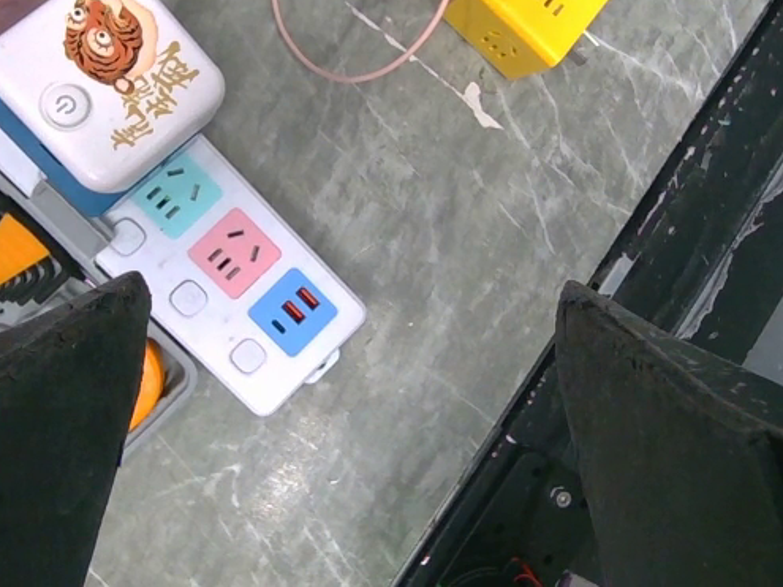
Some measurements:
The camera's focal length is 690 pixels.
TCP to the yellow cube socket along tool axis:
214 mm
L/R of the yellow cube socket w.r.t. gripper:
right
